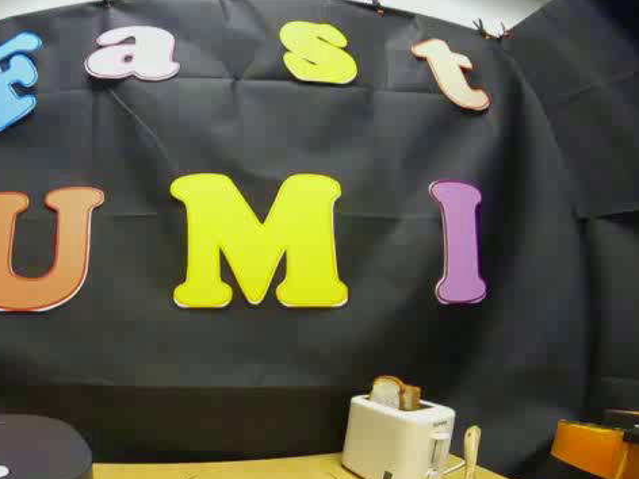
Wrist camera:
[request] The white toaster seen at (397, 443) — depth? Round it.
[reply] The camera is 24in from the white toaster seen at (397, 443).
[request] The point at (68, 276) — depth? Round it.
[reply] The camera is 27in from the point at (68, 276).
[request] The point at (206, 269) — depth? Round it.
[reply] The camera is 30in from the point at (206, 269).
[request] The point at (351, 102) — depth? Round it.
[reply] The camera is 37in from the point at (351, 102).
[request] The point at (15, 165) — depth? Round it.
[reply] The camera is 29in from the point at (15, 165).
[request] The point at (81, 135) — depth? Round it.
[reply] The camera is 31in from the point at (81, 135).
